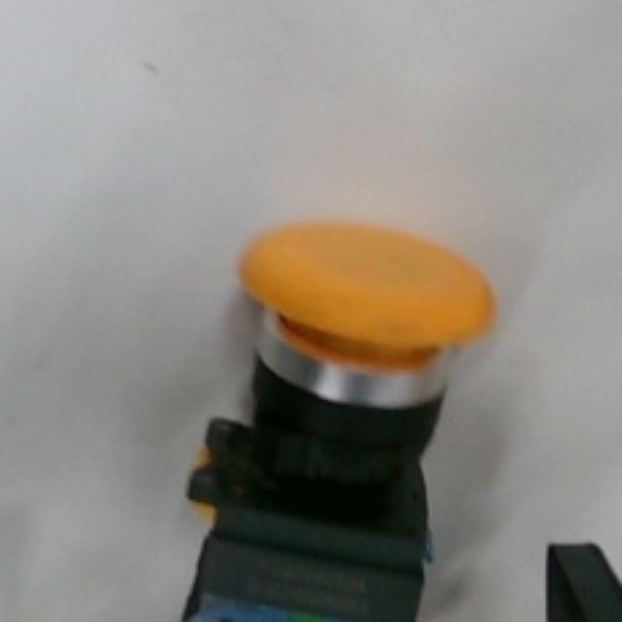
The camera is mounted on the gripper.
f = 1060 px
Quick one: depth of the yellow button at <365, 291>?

15.7 cm

